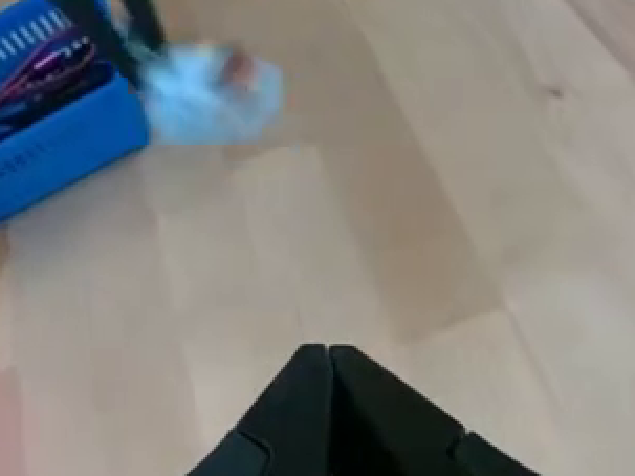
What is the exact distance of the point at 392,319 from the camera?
289 mm

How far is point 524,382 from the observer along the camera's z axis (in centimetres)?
26.0

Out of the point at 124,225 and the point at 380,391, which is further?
the point at 124,225

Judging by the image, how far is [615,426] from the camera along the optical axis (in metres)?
0.243

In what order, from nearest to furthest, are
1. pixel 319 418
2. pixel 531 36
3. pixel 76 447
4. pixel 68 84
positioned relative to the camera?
1. pixel 319 418
2. pixel 76 447
3. pixel 531 36
4. pixel 68 84

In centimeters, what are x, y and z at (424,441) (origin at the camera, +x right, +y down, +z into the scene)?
(1.1, 2.1, 7.2)

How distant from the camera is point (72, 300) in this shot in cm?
34.9

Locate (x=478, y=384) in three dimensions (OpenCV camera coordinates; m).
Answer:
(0.062, 0.057, 0.265)

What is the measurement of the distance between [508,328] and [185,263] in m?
0.158

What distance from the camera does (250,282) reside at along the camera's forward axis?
0.321 meters

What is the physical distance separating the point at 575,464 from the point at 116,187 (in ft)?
0.885

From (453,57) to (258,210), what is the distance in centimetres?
12.4

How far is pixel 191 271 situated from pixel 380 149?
11.0 centimetres

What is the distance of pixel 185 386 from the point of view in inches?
11.91

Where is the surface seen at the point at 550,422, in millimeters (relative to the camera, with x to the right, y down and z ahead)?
(84, 67, 250)

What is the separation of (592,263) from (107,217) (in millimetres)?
245

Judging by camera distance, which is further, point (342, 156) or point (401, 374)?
point (342, 156)

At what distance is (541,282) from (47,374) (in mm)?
237

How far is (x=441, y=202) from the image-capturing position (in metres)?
0.310

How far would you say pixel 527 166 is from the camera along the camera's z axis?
1.000ft

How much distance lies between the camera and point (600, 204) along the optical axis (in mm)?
286

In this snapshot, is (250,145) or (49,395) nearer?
(49,395)

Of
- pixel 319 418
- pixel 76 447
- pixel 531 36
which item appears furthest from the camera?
pixel 531 36
